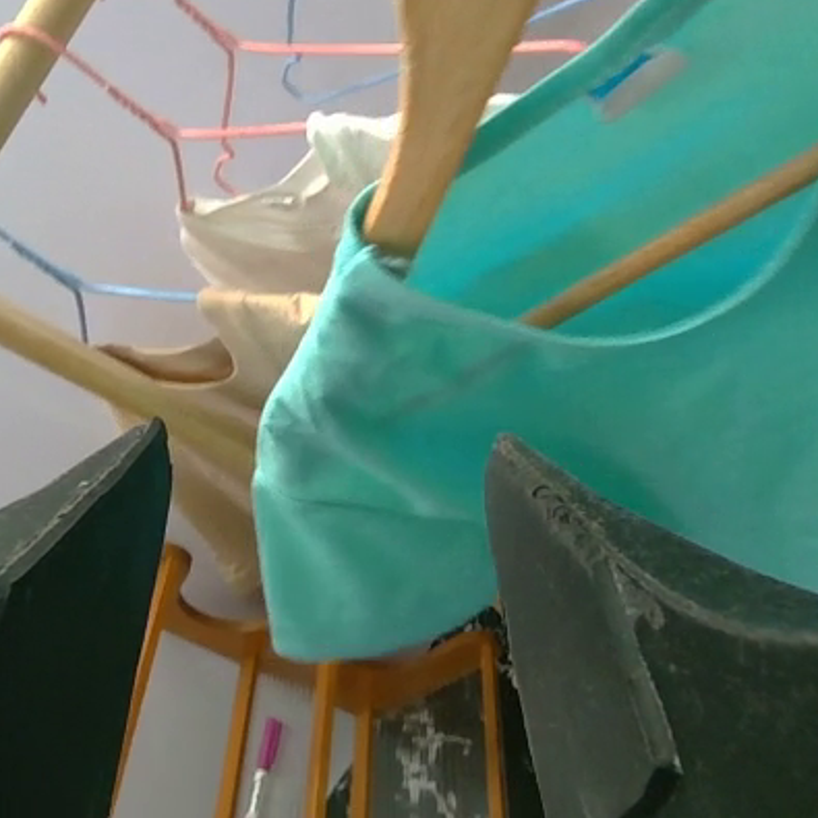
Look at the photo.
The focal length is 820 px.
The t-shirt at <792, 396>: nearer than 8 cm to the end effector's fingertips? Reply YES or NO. NO.
